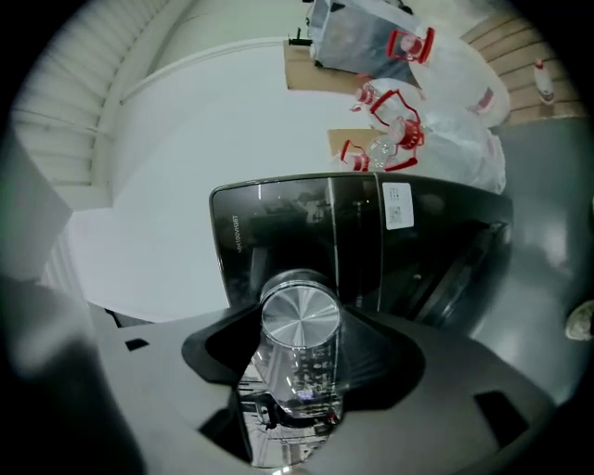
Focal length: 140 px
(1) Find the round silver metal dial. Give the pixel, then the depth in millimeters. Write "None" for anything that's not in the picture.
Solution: (299, 316), 88 mm
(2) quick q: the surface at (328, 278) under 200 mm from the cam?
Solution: yes
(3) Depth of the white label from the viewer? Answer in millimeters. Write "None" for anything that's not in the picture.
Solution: 105
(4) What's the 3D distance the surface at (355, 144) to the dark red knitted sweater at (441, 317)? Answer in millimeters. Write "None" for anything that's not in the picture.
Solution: None
